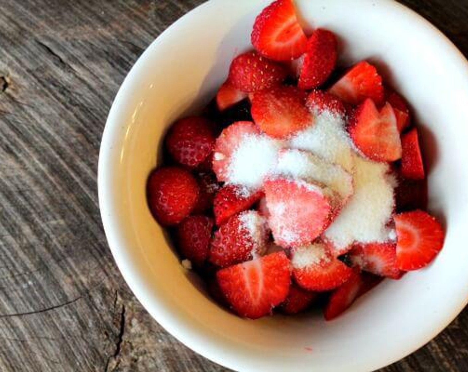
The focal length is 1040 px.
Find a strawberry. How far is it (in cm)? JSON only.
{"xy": [256, 284], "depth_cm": 42.5}
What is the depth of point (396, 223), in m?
0.426
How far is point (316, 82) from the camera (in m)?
0.435
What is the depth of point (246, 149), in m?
0.429
